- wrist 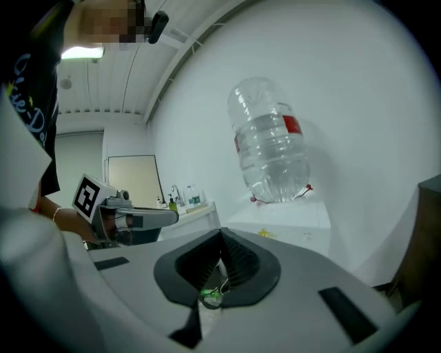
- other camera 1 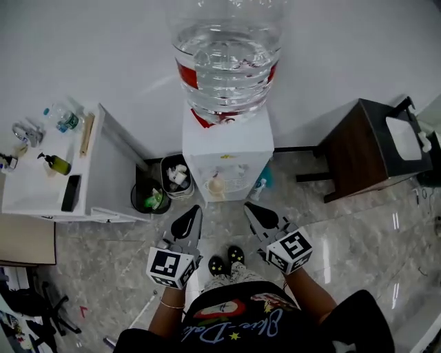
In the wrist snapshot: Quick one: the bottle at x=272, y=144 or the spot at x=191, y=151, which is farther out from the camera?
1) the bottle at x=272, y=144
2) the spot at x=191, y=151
2) the spot at x=191, y=151
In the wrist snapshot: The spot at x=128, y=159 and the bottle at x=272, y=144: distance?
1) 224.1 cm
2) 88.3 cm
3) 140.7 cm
1) 224.1 cm
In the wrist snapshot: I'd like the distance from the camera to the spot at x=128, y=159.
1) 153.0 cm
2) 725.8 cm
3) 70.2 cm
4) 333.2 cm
1) 153.0 cm
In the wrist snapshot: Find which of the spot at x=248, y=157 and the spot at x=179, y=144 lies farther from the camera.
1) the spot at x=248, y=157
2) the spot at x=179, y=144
2) the spot at x=179, y=144
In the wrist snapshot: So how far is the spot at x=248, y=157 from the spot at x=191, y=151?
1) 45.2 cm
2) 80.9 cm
2) 80.9 cm
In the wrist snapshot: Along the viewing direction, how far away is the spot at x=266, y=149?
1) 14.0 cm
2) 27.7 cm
2) 27.7 cm
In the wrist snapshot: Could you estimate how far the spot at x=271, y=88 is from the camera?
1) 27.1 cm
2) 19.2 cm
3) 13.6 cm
1) 27.1 cm
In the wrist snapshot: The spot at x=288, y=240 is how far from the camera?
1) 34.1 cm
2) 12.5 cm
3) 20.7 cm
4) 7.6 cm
3) 20.7 cm
